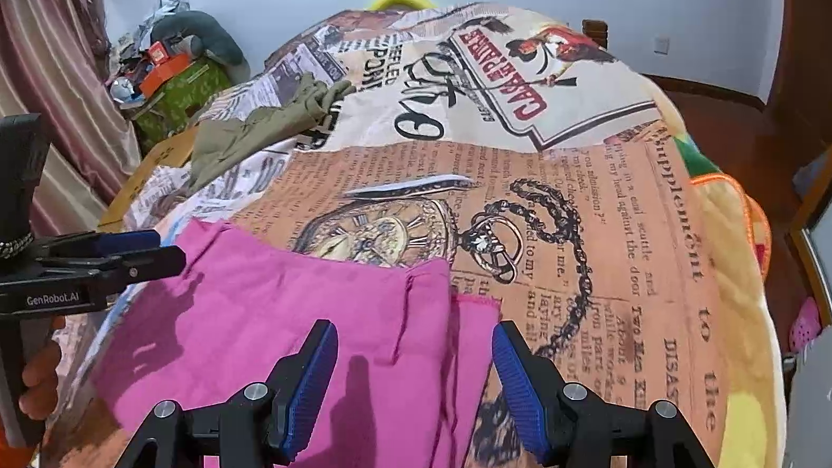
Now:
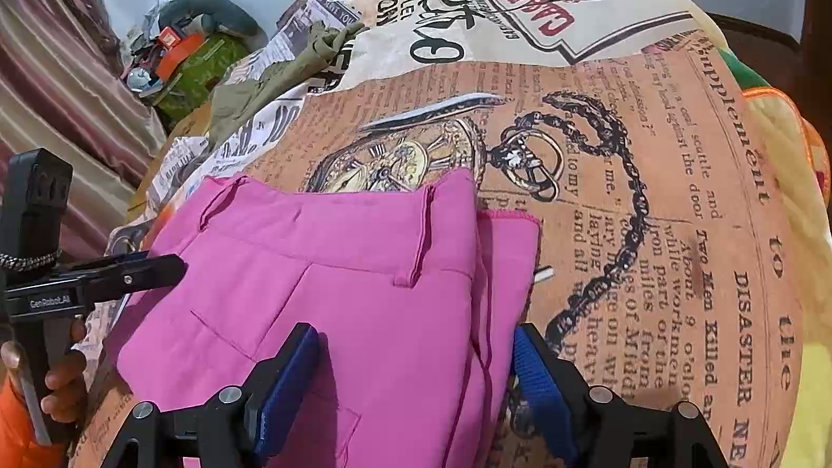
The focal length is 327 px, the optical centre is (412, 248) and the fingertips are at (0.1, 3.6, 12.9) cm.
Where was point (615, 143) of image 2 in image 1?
[569, 230]
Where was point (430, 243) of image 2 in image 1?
[410, 319]
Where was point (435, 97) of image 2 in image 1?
[415, 173]
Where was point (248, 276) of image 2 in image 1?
[241, 338]
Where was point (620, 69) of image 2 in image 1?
[582, 158]
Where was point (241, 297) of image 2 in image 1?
[236, 357]
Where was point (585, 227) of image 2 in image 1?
[537, 304]
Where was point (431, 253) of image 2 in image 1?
[411, 329]
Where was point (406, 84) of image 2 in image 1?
[389, 157]
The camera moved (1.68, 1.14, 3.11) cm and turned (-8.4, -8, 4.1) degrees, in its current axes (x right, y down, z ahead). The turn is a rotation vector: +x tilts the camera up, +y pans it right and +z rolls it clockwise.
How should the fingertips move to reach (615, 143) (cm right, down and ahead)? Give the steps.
In image 1: (569, 230)
Lens distortion: too large to triangulate
Depth by eye ≈ 16.1 cm
Right of the camera ≈ 12.2 cm
Down from the camera ≈ -6.4 cm
Offset = (right, down, depth) − fingertips = (12.2, -6.4, 16.1) − (0.1, 3.6, 12.9) = (12.1, -10.0, 3.2) cm
Between the fingers? no
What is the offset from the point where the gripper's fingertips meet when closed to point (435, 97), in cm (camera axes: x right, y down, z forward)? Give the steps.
In image 1: (415, 173)
Lens distortion: too large to triangulate
Depth by eye ≈ 24.0 cm
Right of the camera ≈ 1.9 cm
Down from the camera ≈ -12.1 cm
Offset = (right, down, depth) − fingertips = (1.9, -12.1, 24.0) − (0.1, 3.6, 12.9) = (1.8, -15.7, 11.1) cm
Between the fingers? no
